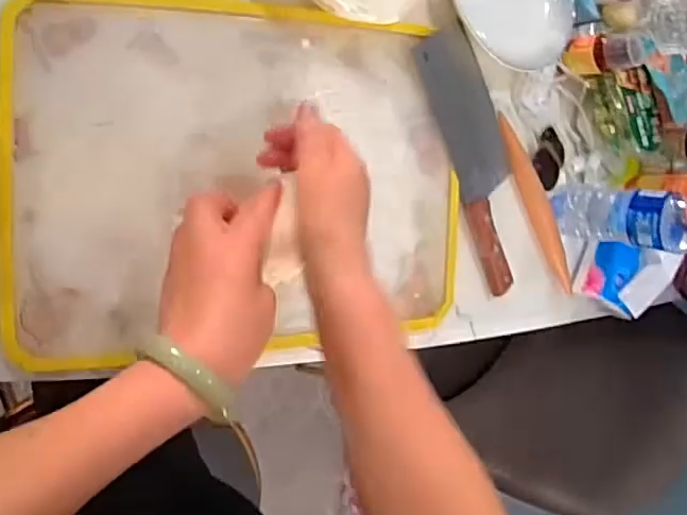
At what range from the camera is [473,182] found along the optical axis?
2.202 feet

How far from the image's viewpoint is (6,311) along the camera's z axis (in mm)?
442

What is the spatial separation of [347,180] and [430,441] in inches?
7.00

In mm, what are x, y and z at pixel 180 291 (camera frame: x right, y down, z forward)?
(-98, 21, 389)

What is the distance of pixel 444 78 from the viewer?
2.060 feet

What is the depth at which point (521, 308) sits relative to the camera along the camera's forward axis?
76.1 centimetres

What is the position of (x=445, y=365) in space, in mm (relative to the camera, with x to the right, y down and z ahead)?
(185, 190, 1140)

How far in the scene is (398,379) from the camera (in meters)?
0.368

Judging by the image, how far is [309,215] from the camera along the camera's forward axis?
1.363 feet

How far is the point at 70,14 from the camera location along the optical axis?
43.1 cm

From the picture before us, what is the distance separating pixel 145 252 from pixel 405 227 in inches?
10.06

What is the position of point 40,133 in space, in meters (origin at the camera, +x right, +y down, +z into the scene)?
(-0.220, -0.090, 0.434)

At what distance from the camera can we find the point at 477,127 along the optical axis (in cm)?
66.5

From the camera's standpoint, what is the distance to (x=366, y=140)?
1.944 feet
